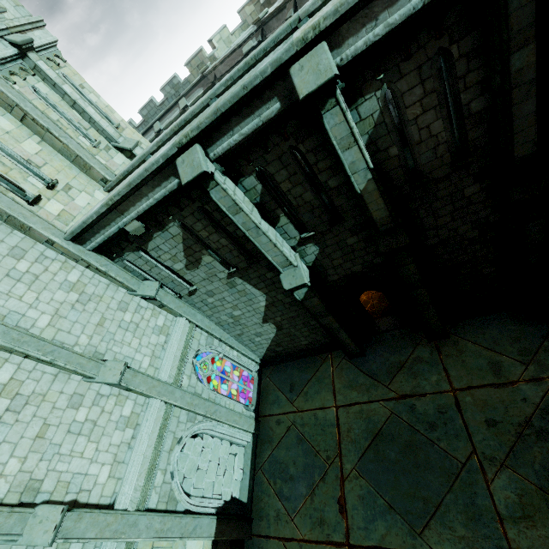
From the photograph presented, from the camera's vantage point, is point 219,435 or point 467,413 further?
point 219,435

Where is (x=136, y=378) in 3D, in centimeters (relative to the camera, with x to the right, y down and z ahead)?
(-437, 331, 872)

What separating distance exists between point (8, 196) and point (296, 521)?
13.8 m

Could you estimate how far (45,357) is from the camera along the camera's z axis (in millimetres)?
7188

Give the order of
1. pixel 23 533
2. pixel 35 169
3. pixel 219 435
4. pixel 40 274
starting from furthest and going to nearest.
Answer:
pixel 219 435, pixel 35 169, pixel 40 274, pixel 23 533

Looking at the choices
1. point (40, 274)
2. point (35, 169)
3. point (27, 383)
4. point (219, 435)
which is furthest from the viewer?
point (219, 435)

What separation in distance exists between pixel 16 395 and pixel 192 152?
7.36 meters

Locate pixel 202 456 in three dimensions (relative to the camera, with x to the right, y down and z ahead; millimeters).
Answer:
(-2756, 6931, 10438)

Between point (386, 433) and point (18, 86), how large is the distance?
1785cm

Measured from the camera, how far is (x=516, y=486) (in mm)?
7266

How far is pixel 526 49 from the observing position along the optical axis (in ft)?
15.2

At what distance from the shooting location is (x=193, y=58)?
25250mm

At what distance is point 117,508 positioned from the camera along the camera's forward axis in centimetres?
738

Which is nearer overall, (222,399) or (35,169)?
(35,169)

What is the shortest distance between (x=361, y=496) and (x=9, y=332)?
37.1 ft

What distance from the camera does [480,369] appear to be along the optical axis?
9148mm

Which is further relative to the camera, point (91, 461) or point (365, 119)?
point (91, 461)

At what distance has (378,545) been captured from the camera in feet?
26.7

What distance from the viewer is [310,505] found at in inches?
382

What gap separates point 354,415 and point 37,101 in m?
16.7

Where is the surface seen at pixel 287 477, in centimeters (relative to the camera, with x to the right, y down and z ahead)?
(52, 789, 1068)

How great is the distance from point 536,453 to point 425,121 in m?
9.10

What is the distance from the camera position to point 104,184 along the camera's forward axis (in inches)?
432
